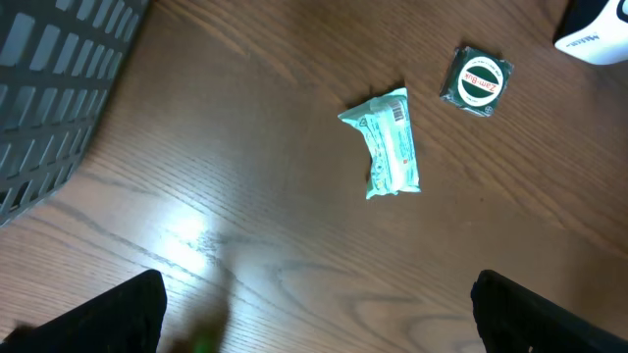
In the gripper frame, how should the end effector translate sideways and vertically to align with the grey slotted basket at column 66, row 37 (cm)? 15.7 cm left and 6.4 cm up.
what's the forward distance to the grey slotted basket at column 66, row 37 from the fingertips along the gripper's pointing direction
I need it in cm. ~14.6 cm.
